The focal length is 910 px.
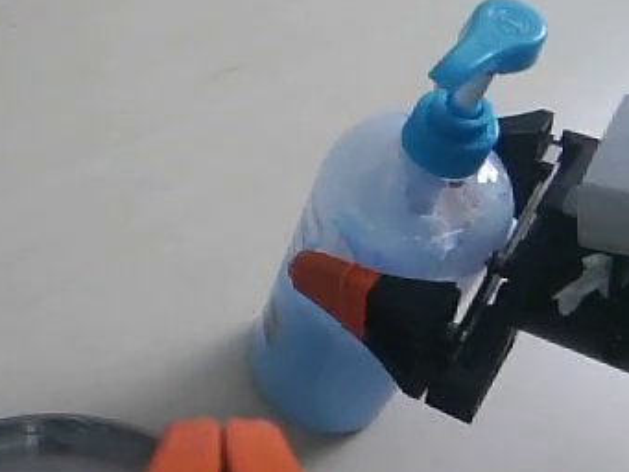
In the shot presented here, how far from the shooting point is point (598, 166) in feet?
1.079

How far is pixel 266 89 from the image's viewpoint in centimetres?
67.1

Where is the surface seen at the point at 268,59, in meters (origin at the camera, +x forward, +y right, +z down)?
(0.691, -0.035, -0.134)

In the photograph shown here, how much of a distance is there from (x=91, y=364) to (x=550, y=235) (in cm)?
27.3

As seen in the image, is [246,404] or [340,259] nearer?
[340,259]

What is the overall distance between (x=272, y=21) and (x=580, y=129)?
0.250 metres

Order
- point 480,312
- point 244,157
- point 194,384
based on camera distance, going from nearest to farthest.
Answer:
point 480,312 < point 194,384 < point 244,157

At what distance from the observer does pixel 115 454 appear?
470 millimetres

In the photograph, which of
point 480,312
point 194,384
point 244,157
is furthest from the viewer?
point 244,157

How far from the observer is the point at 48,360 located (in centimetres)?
50.0

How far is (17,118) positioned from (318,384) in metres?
0.288

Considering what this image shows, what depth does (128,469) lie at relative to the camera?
0.468 m

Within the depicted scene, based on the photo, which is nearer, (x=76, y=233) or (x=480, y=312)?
(x=480, y=312)

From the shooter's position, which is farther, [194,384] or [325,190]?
[194,384]

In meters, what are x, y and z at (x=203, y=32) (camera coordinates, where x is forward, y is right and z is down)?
(0.694, -0.085, -0.156)

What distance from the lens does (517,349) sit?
0.582 meters

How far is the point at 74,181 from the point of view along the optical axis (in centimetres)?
58.0

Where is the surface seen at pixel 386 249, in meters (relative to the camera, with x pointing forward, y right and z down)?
(0.372, 0.029, 0.006)

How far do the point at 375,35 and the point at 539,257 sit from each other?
1.370 feet

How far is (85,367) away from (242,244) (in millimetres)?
133

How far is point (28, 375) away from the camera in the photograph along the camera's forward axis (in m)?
0.492

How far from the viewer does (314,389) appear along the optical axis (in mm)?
476

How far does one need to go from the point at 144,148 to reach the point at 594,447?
1.110 ft
